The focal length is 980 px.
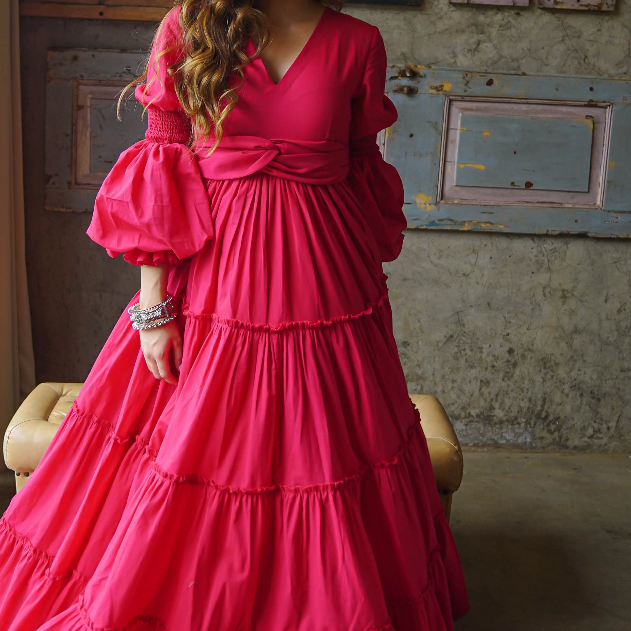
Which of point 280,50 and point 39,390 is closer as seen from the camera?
point 280,50

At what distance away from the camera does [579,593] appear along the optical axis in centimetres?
279

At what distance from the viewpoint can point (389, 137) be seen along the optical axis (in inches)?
139

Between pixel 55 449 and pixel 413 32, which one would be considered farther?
pixel 413 32

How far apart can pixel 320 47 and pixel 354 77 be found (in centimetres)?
10

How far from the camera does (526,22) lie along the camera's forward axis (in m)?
3.52

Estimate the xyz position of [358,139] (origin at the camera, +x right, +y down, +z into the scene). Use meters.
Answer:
(0.09, -0.39, 2.15)

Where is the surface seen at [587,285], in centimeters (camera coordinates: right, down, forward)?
(101, -11, 373)

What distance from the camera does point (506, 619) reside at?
261 cm

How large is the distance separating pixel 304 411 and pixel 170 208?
0.46 metres

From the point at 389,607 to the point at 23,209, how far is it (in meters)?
2.10

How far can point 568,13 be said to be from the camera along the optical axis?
139 inches

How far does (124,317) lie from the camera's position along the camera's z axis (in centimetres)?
207

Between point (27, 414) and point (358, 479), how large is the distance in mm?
1111

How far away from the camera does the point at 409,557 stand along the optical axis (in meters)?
1.93

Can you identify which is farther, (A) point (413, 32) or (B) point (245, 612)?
(A) point (413, 32)

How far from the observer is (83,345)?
11.8 ft

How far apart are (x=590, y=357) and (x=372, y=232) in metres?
1.87

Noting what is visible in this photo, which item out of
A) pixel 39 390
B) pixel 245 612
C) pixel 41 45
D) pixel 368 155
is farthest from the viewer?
pixel 41 45

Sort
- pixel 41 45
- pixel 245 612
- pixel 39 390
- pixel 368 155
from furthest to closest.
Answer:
pixel 41 45 → pixel 39 390 → pixel 368 155 → pixel 245 612

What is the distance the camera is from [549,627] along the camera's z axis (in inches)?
102

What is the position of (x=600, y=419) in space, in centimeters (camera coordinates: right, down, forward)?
(109, 40, 385)

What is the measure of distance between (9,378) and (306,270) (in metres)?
1.68
